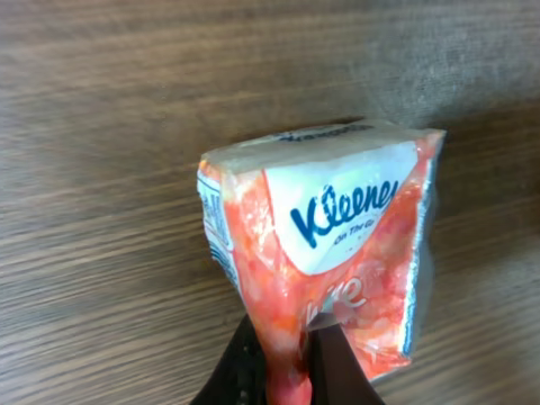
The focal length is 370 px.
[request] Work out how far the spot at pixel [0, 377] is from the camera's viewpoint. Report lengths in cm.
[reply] 9.7
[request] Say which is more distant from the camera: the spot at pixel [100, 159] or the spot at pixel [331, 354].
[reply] spot at pixel [100, 159]
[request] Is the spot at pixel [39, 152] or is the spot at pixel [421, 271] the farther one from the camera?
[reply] spot at pixel [421, 271]
